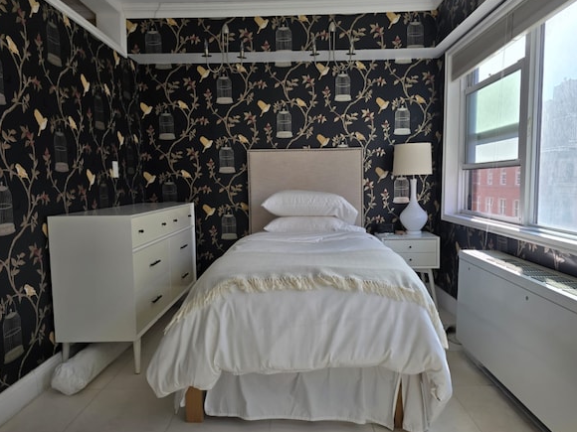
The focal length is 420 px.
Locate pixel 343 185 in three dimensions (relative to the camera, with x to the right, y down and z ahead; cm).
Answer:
(50, -28, 381)

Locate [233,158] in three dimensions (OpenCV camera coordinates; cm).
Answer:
(-51, -53, 388)

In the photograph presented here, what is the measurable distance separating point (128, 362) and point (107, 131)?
1707 mm

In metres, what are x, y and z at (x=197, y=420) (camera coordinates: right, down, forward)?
(-0.44, 0.98, 1.99)

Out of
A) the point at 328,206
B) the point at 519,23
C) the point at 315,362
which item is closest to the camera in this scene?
the point at 315,362

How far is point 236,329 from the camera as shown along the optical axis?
1.83 metres

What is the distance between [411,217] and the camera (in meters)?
3.63

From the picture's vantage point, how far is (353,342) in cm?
180

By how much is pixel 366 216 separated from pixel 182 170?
176 centimetres

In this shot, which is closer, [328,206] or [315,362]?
[315,362]

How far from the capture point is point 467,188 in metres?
3.53

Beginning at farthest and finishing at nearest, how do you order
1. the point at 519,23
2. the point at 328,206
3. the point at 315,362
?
the point at 328,206 → the point at 519,23 → the point at 315,362

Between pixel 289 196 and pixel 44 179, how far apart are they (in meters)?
1.74

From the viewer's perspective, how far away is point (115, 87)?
3366mm

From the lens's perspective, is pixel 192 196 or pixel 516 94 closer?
pixel 516 94

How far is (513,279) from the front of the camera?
2.04 metres

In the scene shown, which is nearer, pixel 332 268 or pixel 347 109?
pixel 332 268

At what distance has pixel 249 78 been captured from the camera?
12.5 ft

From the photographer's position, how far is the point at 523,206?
2.52m

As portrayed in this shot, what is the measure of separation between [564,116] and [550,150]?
203 millimetres

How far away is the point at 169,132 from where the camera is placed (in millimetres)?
3880

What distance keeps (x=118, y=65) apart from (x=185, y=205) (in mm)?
1245

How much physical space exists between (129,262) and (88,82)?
1.36 metres
